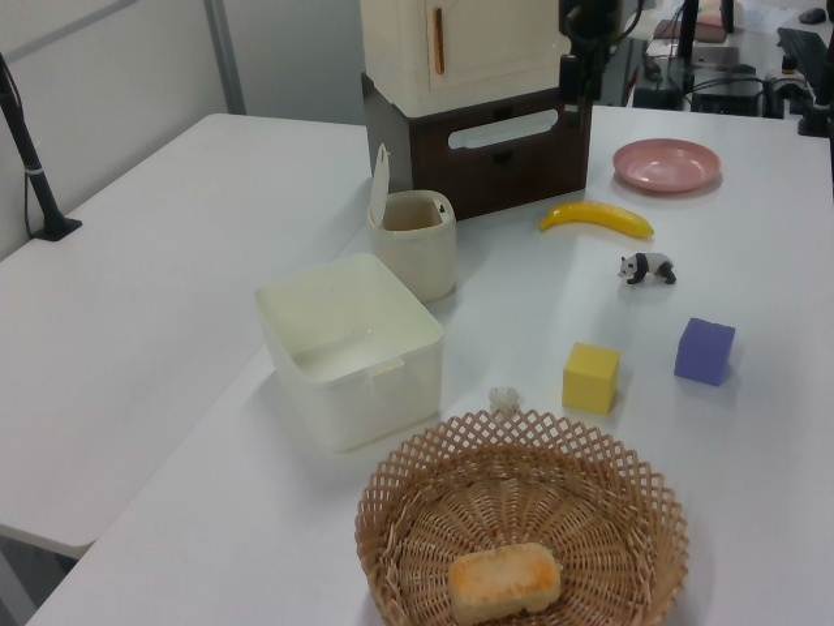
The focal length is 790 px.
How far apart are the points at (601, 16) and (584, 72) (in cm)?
7.7
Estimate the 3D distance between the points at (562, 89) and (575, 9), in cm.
9.7
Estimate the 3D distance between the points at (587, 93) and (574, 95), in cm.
12.4
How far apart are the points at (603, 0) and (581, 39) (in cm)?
5.2
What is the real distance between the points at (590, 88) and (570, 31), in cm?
13.3
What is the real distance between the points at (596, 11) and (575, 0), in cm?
3.9
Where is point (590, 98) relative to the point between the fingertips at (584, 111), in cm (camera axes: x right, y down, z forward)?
1.5, -2.6, 2.8
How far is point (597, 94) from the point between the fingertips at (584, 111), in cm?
4.2
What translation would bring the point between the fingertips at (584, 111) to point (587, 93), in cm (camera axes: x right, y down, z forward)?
0.9, -3.3, 2.6
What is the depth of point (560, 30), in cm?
103.3
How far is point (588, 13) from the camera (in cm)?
99.4
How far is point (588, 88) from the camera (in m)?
1.136
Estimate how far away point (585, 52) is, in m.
1.025
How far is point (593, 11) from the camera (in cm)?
99.2
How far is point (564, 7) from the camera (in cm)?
100.7
